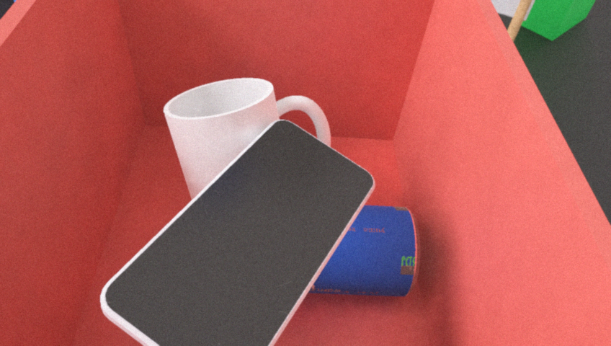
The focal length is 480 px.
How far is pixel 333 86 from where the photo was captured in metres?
0.492

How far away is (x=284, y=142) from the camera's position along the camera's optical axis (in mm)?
298

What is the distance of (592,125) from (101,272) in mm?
2071

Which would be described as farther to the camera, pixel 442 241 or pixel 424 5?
pixel 424 5

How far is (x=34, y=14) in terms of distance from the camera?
0.284 metres

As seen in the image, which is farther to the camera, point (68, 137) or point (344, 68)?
point (344, 68)

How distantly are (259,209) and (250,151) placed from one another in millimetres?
41

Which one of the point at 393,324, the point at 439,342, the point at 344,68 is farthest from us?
the point at 344,68

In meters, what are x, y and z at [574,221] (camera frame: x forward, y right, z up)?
(0.210, 0.118, -0.021)

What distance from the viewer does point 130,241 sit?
430 millimetres

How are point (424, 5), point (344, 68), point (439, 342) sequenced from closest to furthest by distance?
point (439, 342) < point (424, 5) < point (344, 68)

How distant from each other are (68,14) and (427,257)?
1.082 ft

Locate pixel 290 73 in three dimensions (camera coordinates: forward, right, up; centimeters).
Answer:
(48.0, -1.6, 10.0)

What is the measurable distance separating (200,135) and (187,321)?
120 mm

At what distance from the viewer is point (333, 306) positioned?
40.3 centimetres

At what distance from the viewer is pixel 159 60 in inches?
18.47

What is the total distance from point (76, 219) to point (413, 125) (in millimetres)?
309

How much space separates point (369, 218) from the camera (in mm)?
375

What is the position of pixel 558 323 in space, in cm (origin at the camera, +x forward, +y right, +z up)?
(21.7, 11.5, -6.8)

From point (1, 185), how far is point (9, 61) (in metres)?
0.067

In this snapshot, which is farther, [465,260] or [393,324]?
[393,324]

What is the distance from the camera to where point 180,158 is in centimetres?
31.9

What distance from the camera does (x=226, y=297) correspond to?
0.226m
